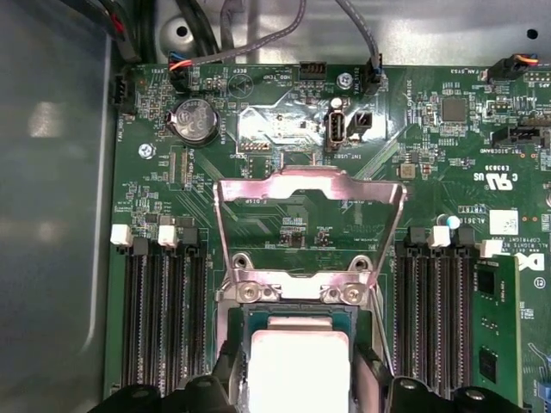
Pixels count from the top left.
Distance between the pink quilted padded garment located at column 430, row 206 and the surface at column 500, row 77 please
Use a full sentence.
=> I can't tell, because I don't see any pink quilted padded garment.
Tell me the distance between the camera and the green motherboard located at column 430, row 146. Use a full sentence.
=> From the lens, the green motherboard located at column 430, row 146 is about 16.0 cm away.
